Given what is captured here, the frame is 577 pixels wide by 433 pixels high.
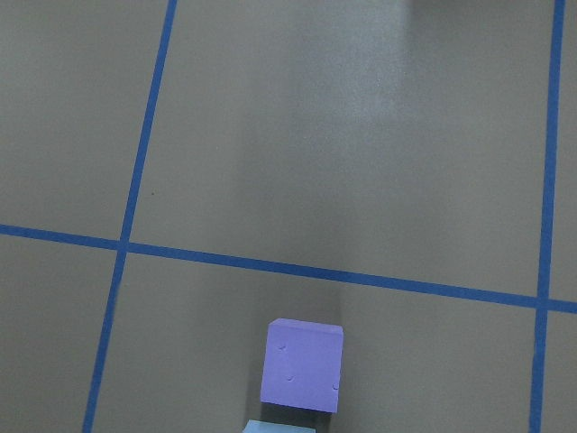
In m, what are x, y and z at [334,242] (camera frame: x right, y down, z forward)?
(0.045, 0.026, 0.402)

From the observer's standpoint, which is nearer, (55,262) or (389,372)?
(389,372)

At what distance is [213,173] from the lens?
424 millimetres

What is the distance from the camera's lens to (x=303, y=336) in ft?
1.095

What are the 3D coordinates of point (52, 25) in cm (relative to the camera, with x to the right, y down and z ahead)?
(-26.7, -21.4, 46.9)

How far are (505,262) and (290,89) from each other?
26.7cm

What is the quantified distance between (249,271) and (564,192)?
0.307m

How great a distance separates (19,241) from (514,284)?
49.3cm

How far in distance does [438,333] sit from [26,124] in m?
0.478

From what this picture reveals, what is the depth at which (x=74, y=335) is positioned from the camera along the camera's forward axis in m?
0.413

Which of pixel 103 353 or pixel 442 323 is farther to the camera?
pixel 103 353

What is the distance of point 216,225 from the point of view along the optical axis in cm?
41.6

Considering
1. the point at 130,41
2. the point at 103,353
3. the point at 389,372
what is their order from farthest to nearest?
the point at 130,41
the point at 103,353
the point at 389,372

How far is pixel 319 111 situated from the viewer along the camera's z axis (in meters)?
0.423

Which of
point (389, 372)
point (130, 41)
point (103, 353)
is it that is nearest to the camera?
point (389, 372)

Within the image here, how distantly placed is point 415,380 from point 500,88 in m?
0.291

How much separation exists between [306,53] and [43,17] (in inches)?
12.05

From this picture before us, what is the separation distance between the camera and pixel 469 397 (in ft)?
1.212

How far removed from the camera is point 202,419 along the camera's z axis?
389mm

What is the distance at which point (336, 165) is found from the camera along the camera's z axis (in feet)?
1.355

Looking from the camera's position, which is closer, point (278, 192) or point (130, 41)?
point (278, 192)

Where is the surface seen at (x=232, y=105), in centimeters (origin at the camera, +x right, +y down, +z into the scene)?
(-5.9, -11.3, 43.3)

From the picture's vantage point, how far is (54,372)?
0.410m
